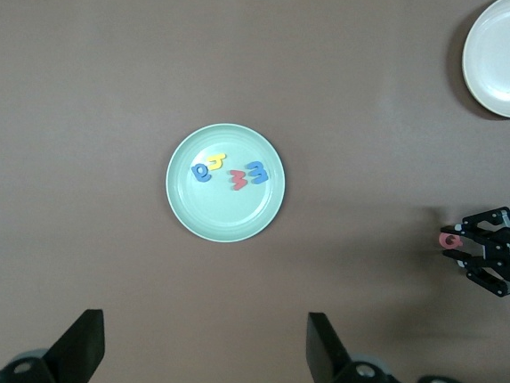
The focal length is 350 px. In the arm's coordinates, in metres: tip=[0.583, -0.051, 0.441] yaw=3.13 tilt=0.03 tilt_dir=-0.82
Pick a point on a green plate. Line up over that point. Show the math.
Green plate: pixel (223, 206)
Going straight down, the gripper lands at: (227, 217)
Gap right in the picture ≈ -0.006 m
Gap up in the picture ≈ 0.020 m
Picture right, in the arm's axes = (cos(yaw), sin(yaw)) = (cos(3.13), sin(3.13)) = (-1.000, 0.012)
Picture up, in the arm's axes = (-sin(yaw), cos(yaw)) = (-0.012, -1.000)
Move = gap right × picture right + gap up × picture up = -0.006 × (-1.000, 0.012) + 0.020 × (-0.012, -1.000) = (0.006, -0.020) m
New position = tip + move = (0.583, -0.051) + (0.006, -0.020) = (0.589, -0.071) m
Distance to move = √(0.006² + (-0.020)²) = 0.021 m
Lined up to begin with (within 0.02 m)? 0.021 ≥ 0.02, so no
